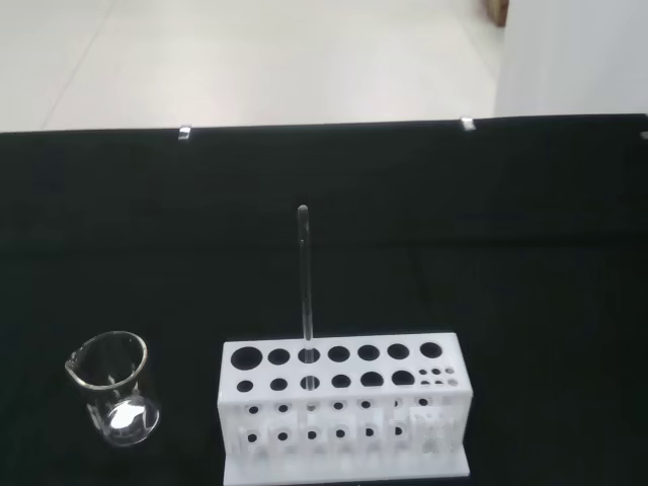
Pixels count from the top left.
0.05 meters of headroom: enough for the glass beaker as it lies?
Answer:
no
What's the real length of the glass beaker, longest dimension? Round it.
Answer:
I make the glass beaker about 0.11 meters.
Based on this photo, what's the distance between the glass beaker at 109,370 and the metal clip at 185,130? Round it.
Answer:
Straight line: 0.58 meters.
